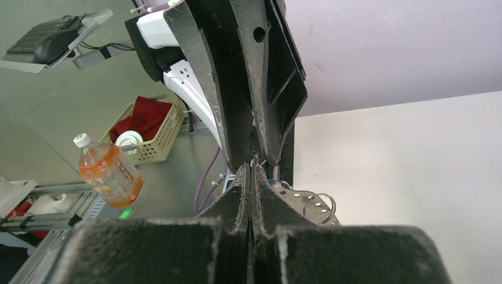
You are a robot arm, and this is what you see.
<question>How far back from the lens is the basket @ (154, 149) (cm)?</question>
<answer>72 centimeters</answer>
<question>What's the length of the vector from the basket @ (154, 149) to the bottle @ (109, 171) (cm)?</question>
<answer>16 centimeters</answer>
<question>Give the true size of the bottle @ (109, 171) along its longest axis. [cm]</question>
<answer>20 centimeters</answer>
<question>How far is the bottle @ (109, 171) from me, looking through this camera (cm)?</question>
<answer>57 centimeters</answer>
